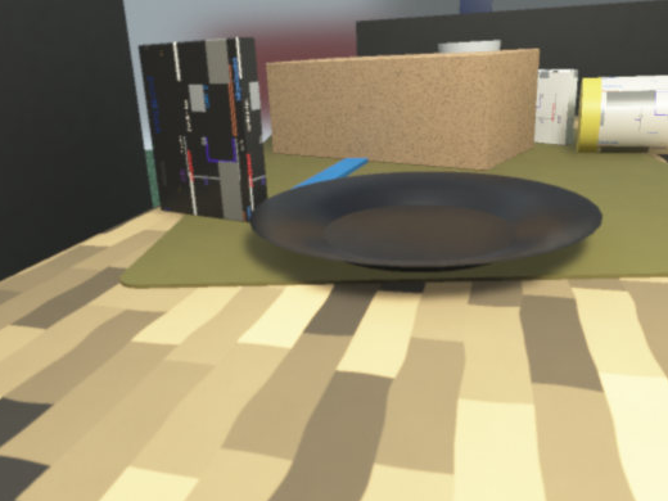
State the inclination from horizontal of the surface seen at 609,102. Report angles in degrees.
~63°
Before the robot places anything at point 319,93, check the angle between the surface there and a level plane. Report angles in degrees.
~90°
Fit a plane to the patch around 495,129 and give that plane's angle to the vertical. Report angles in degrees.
~0°
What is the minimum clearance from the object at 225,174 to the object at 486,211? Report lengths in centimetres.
~1 centimeter
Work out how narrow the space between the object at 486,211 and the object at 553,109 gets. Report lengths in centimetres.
~23 centimeters
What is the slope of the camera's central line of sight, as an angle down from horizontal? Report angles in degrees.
~19°
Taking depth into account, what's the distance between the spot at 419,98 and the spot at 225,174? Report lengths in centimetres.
~22 centimeters
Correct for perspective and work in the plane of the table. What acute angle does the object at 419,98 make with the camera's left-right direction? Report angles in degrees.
~36°
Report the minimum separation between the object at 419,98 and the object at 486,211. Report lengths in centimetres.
~9 centimeters
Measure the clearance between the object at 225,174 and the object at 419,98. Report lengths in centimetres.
~19 centimeters
